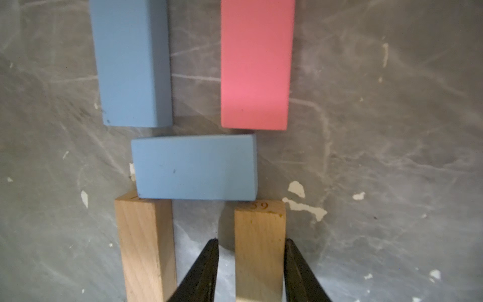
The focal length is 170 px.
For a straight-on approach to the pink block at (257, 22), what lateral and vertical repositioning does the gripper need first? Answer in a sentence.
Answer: Move 0.1 in right and 3.9 in up to align with the pink block.
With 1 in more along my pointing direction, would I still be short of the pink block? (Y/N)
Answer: N
